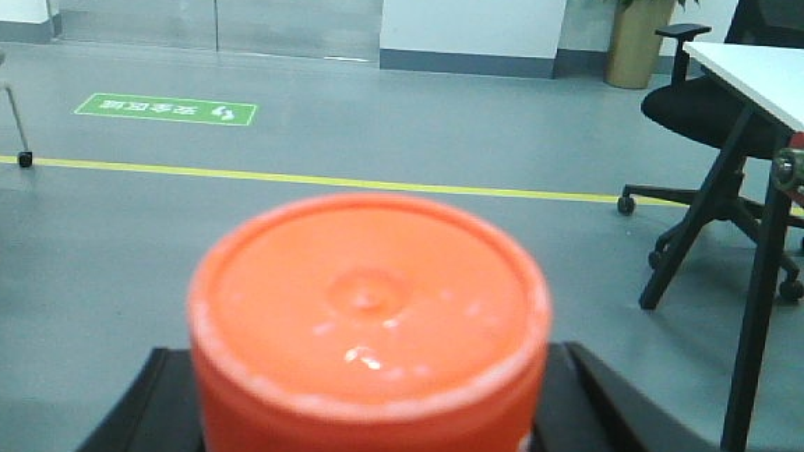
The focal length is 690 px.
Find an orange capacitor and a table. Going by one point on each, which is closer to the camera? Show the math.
Orange capacitor: at (369, 366), depth: about 7.5 cm
Table: at (747, 99), depth: about 140.9 cm
Comparison: 7.5 < 140.9
Closer: orange capacitor
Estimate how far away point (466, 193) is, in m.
2.557
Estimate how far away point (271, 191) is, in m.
2.439
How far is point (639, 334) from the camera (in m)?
1.831
